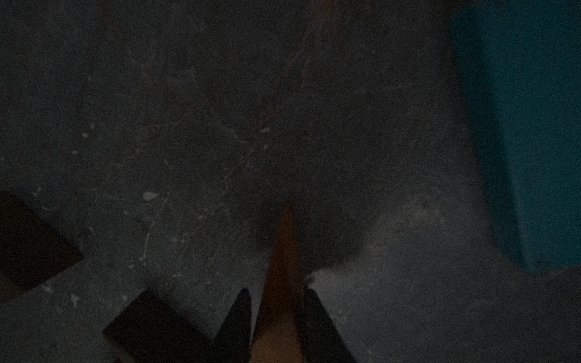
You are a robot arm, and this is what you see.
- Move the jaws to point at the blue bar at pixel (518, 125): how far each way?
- right: 76 millimetres and up: 73 millimetres
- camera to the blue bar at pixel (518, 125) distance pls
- approximately 66 millimetres
